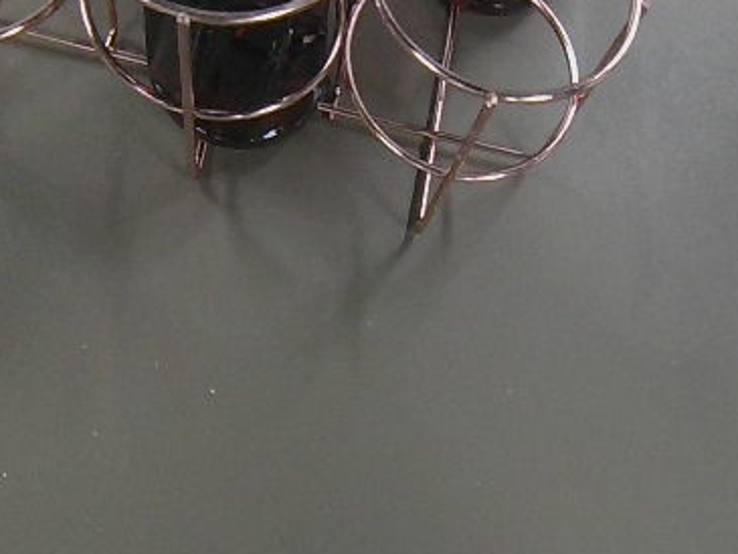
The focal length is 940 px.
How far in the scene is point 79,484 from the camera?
337mm

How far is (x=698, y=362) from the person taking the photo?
0.385 meters

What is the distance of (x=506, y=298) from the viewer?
0.381 m

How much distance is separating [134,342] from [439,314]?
0.378 feet

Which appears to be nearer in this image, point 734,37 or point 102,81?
point 102,81

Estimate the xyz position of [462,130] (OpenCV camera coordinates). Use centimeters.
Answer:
(3.9, -6.2, 40.0)

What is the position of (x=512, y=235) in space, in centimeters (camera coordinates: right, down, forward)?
(6.0, -1.7, 38.9)

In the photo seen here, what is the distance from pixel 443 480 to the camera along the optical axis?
356 mm

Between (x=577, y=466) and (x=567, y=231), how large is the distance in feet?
0.325

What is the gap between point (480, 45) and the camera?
1.355 ft

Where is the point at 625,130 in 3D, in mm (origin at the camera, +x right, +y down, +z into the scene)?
(113, -65, 412)

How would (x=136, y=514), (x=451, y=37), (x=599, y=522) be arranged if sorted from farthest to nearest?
(x=451, y=37)
(x=599, y=522)
(x=136, y=514)

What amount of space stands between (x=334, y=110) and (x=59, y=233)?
11.5 centimetres

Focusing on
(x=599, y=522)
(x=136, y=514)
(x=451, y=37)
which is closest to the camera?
(x=136, y=514)

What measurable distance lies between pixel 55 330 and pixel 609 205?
0.742 ft

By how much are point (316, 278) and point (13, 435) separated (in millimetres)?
121

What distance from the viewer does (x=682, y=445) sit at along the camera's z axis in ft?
1.227

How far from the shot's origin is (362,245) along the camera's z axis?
378 mm

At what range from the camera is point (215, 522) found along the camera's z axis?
1.114 ft

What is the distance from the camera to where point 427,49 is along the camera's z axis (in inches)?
16.09

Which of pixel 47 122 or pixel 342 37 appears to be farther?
pixel 47 122

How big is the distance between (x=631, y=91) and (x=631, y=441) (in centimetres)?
15.8

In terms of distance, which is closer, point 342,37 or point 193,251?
point 342,37
